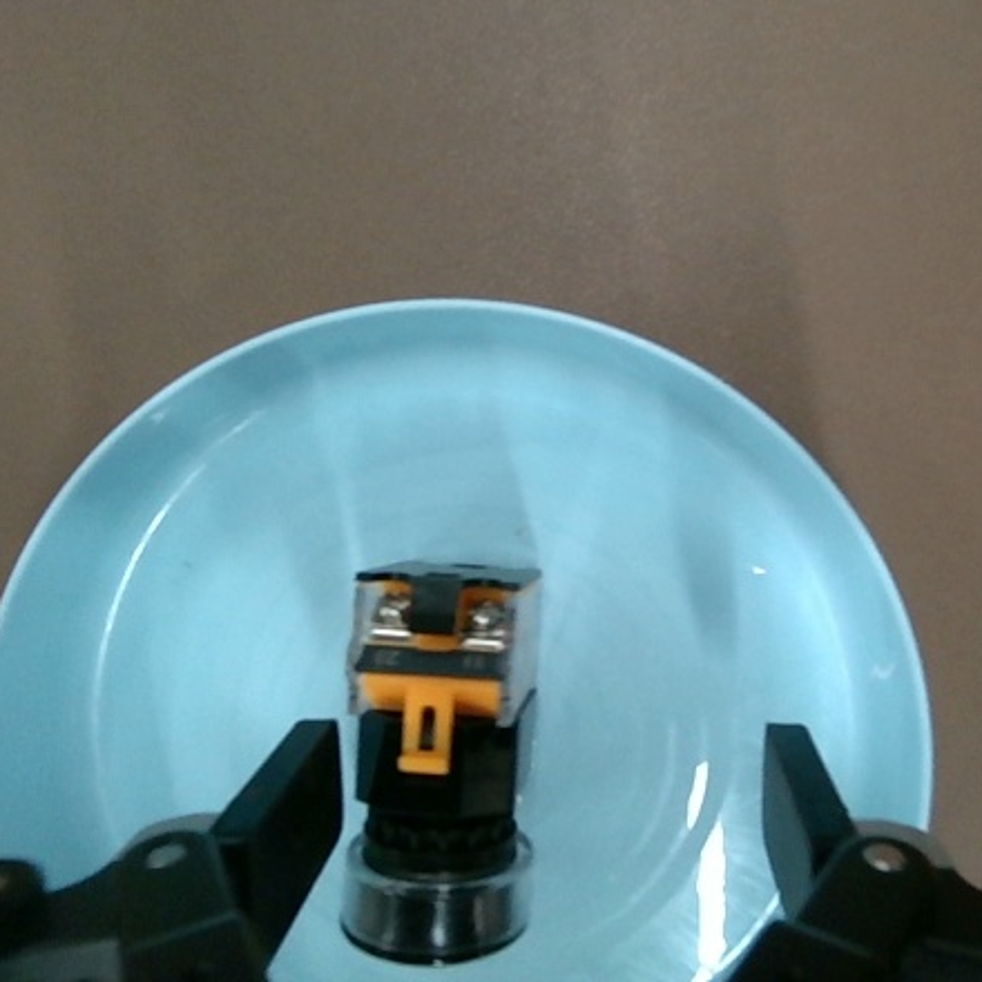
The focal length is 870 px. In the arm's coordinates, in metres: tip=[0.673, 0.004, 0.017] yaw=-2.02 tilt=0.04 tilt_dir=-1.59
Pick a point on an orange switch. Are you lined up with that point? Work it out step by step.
Orange switch: pixel (440, 746)
Going straight down, the gripper lands at: (553, 742)
Offset right in the picture: about -0.018 m
Offset up in the picture: about 0.012 m
Picture right, in the arm's axes = (cos(yaw), sin(yaw)) = (cos(-2.02), sin(-2.02)) = (-0.434, -0.901)
Picture up, in the arm's axes = (-sin(yaw), cos(yaw)) = (0.901, -0.434)
Move = offset right * picture right + offset up * picture up = -0.018 * (-0.434, -0.901) + 0.012 * (0.901, -0.434) = (0.019, 0.011) m
New position = tip + move = (0.673, 0.004) + (0.019, 0.011) = (0.692, 0.015) m
Distance to move = sqrt(0.019^2 + 0.011^2) = 0.022 m
Lined up (within 0.02 m)? 0.022 >= 0.02, so no
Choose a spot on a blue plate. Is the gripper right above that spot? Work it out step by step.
Blue plate: pixel (197, 514)
Going straight down, the gripper lands at: (553, 742)
Offset right in the picture: about -0.070 m
Offset up in the picture: about 0.051 m
Picture right, in the arm's axes = (cos(yaw), sin(yaw)) = (cos(-2.02), sin(-2.02)) = (-0.434, -0.901)
Picture up, in the arm's axes = (-sin(yaw), cos(yaw)) = (0.901, -0.434)
Move = offset right * picture right + offset up * picture up = -0.070 * (-0.434, -0.901) + 0.051 * (0.901, -0.434) = (0.076, 0.041) m
New position = tip + move = (0.673, 0.004) + (0.076, 0.041) = (0.749, 0.045) m
Distance to move = sqrt(0.076^2 + 0.041^2) = 0.086 m
Lined up (within 0.02 m)? 0.086 >= 0.02, so no
